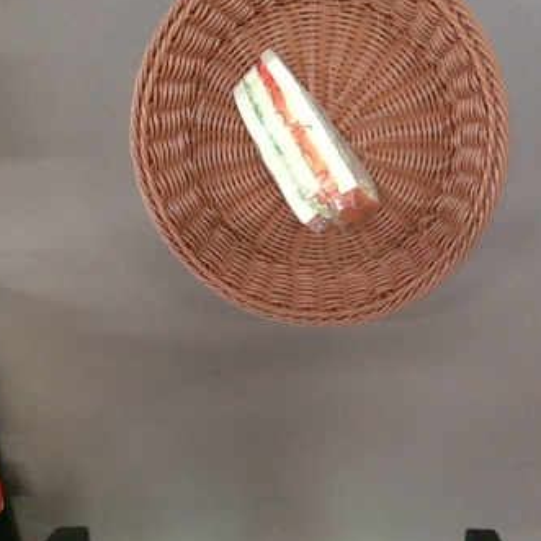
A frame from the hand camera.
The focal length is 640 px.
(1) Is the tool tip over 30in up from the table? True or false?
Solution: false
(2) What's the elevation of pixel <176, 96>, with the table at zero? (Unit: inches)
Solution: 1.2in
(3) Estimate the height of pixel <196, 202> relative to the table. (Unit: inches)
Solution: 0.8in
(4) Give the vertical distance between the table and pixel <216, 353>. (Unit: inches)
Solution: 0.0in
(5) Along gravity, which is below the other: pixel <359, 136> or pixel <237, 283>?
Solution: pixel <359, 136>
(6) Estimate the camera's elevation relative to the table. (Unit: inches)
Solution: 22.2in
